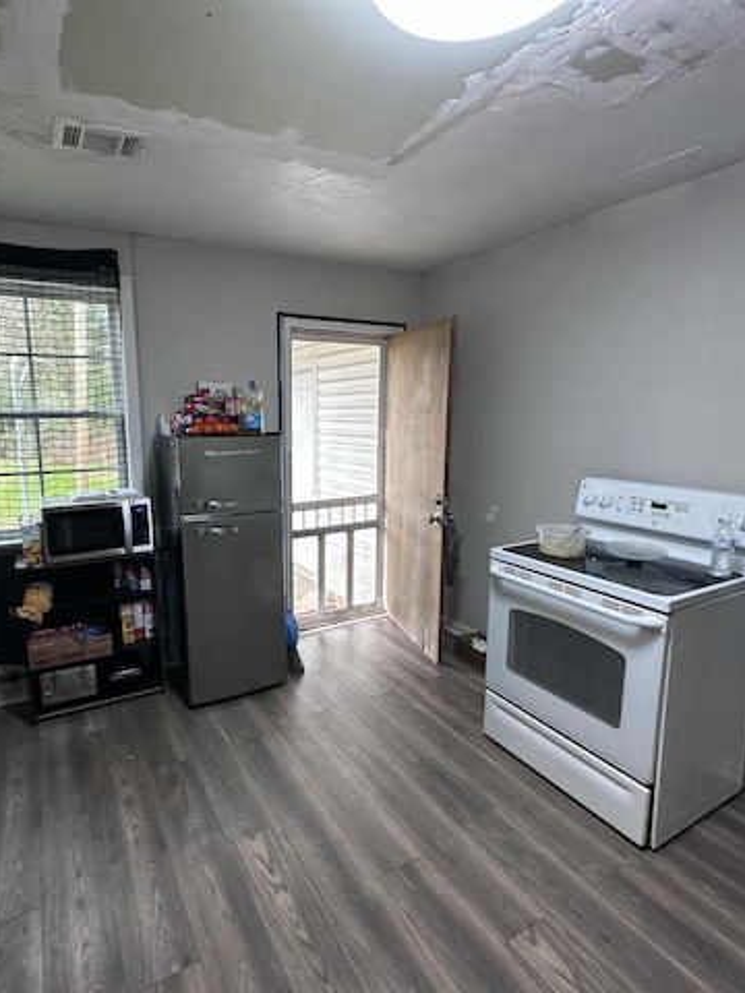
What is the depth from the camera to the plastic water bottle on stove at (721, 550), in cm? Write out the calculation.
Edge pixels: (725, 513), (722, 579)
Physical size across the view ≈ 25.1 cm
Apparent size = √((725 − 722)² + (579 − 513)²) = 66 px
Focal length ≈ 520 px
Depth = focal length × physical size ÷ apparent size = 520 × 25.1 ÷ 66 = 197.8 cm
